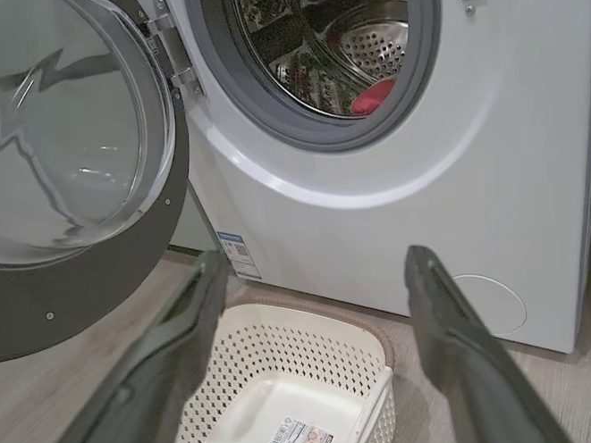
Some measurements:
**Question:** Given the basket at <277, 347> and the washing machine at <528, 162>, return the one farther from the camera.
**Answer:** the basket

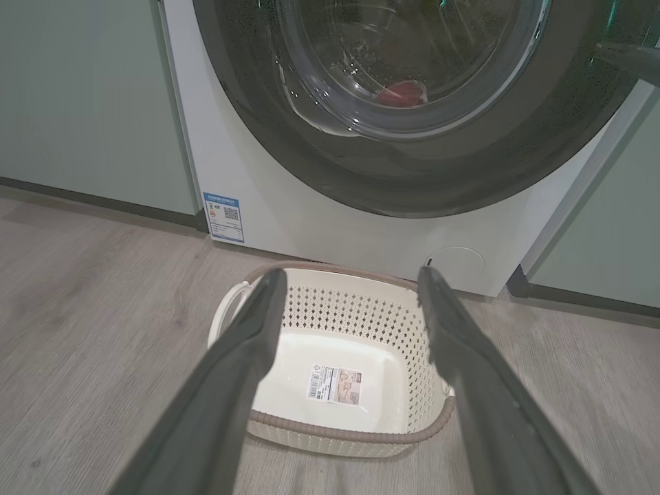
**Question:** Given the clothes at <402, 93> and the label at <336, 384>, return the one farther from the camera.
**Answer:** the label

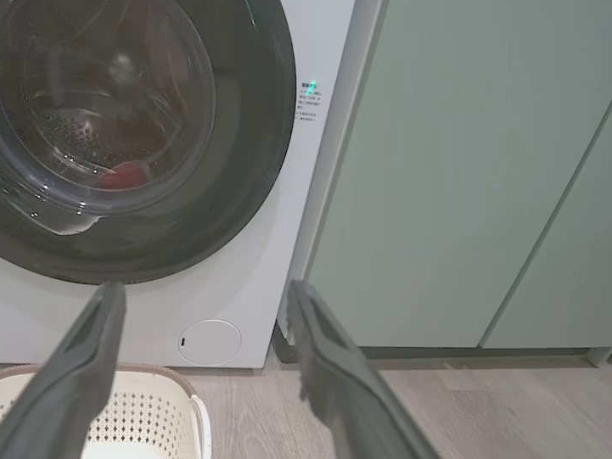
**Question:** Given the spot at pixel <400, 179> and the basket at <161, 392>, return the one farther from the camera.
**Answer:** the spot at pixel <400, 179>

